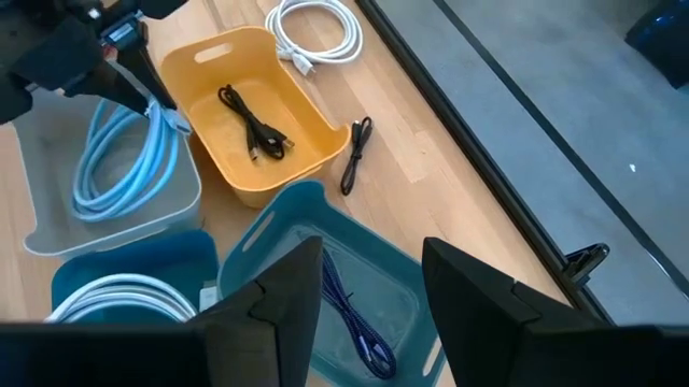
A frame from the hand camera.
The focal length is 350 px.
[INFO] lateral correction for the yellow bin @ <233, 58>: Left
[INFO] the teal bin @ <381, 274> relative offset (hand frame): Right: 1 inch, down: 7 inches, forward: 9 inches
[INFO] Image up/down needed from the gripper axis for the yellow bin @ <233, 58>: Up
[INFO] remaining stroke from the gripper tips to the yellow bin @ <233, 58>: 15 inches
